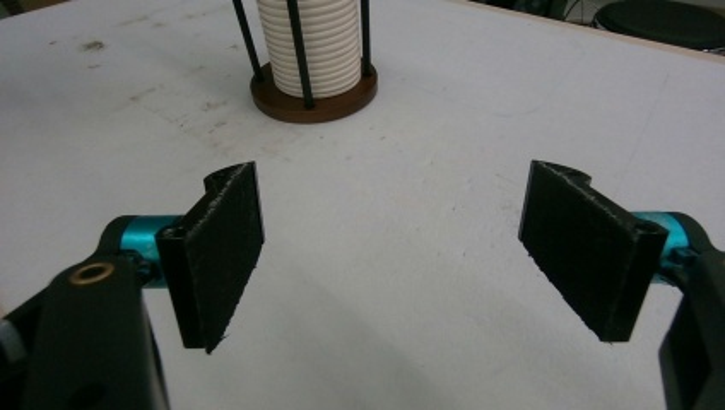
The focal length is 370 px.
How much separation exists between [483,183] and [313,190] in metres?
0.107

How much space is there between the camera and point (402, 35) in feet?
1.292

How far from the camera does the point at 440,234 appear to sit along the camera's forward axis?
20.7 cm

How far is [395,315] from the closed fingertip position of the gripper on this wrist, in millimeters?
77

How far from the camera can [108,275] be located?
0.214 feet

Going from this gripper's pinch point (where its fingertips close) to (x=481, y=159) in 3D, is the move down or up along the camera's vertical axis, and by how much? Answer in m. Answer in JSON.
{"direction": "up", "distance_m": 0.037}

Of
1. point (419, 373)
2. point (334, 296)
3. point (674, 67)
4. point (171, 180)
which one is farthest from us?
point (674, 67)

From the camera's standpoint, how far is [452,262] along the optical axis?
0.194m

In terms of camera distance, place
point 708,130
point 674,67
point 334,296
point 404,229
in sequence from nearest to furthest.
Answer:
point 334,296, point 404,229, point 708,130, point 674,67

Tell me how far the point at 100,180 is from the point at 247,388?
183 millimetres

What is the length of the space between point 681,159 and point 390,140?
19.3cm

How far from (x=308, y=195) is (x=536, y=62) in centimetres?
25.9

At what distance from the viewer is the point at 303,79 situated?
26.3cm

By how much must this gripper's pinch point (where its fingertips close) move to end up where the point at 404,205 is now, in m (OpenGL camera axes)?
(0.016, 0.006, -0.110)

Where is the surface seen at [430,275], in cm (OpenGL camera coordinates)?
(3.5, -3.6, -18.9)

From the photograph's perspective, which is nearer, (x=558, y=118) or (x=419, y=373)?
(x=419, y=373)

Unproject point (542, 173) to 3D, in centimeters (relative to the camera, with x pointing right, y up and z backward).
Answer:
(4.8, 0.8, -9.8)

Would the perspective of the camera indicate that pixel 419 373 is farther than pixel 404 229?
No

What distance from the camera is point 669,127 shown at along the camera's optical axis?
26.9cm

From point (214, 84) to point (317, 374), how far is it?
275mm

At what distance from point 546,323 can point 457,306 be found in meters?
0.040

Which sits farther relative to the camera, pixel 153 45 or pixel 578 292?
pixel 153 45

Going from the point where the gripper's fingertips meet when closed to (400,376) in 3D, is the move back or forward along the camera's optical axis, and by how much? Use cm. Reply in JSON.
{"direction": "forward", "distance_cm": 4.3}

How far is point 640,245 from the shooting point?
6.9cm

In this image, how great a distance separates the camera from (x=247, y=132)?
279mm

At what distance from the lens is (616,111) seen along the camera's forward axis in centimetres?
28.4

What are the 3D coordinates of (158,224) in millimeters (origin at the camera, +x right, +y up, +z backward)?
(-45, -4, -81)
